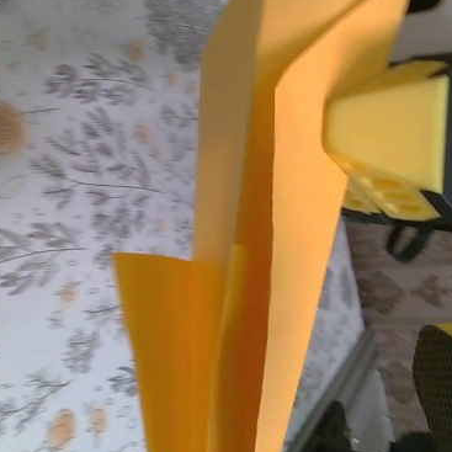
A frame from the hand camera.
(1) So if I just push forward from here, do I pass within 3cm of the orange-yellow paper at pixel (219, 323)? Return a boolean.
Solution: True
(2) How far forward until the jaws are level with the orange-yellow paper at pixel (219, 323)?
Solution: 0.018m.
